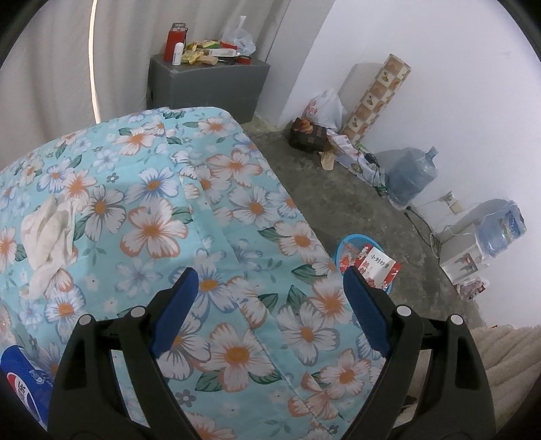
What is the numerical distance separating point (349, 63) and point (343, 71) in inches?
3.33

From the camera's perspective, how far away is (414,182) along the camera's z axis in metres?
1.094

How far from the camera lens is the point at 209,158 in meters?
0.283

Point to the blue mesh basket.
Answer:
(342, 247)

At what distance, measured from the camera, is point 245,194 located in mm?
270

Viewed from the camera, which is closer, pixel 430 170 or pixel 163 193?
pixel 163 193

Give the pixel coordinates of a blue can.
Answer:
[24,379]

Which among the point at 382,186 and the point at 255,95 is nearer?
the point at 255,95

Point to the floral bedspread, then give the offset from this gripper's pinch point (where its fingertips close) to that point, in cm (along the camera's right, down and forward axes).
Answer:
[237,190], offset (-4.5, -6.8, 13.9)

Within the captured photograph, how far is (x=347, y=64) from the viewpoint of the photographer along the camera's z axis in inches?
42.73

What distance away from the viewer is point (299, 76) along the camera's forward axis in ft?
3.173

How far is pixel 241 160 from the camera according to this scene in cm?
30.2

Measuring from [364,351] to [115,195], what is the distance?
0.355 meters

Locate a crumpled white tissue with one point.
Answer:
(51, 237)

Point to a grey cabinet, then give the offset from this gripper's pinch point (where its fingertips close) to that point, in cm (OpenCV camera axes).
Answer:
(206, 85), offset (-28.0, -59.5, 60.6)

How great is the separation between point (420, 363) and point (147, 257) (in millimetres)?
1337

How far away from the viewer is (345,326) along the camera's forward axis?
0.210 metres

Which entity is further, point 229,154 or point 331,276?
point 229,154

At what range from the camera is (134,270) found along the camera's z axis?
164mm

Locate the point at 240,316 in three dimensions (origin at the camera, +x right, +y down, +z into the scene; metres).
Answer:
(-0.029, 0.094, 0.177)

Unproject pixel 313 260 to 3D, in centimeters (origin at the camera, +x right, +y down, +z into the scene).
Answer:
(5.1, 5.5, 24.9)

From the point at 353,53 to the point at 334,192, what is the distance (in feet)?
3.270
